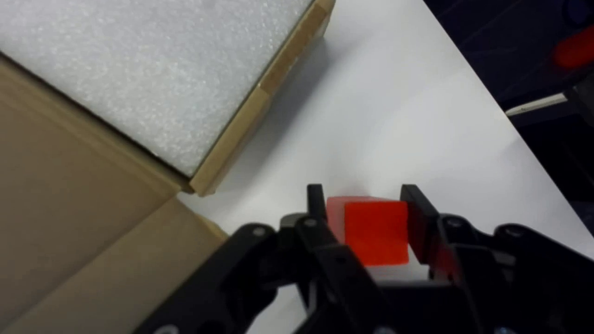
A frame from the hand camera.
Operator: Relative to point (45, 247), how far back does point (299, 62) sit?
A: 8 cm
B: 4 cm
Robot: A
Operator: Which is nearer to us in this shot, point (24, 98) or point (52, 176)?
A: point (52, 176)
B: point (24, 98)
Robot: A
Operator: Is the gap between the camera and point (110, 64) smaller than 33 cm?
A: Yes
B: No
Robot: A
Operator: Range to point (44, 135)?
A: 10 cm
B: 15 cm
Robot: B
